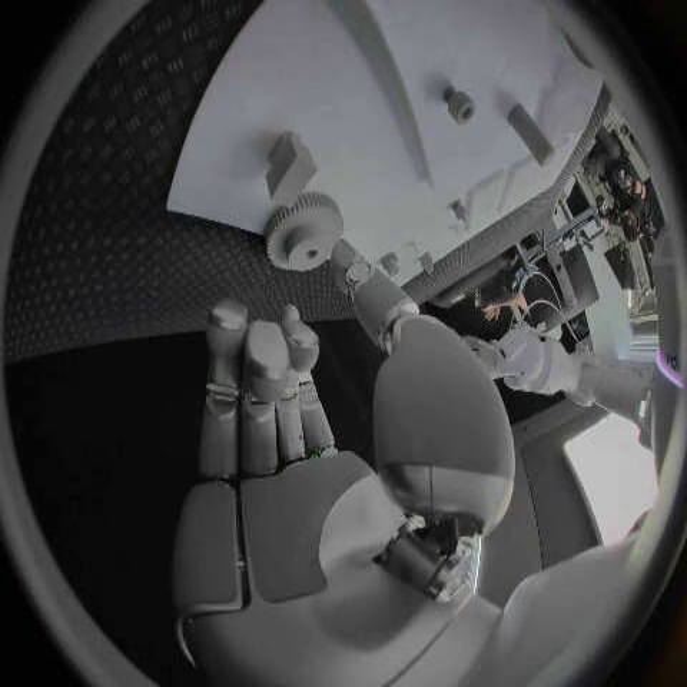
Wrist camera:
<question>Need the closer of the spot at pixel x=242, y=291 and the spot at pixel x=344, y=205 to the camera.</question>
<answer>the spot at pixel x=344, y=205</answer>
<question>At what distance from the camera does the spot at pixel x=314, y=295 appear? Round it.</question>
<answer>11 in</answer>
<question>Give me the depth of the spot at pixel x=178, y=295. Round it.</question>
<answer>5 in</answer>
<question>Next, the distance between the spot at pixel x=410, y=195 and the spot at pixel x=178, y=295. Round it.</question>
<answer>9 in</answer>
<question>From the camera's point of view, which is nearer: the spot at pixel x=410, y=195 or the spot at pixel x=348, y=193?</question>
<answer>the spot at pixel x=348, y=193</answer>
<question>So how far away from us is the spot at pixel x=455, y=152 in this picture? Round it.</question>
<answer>4 in</answer>
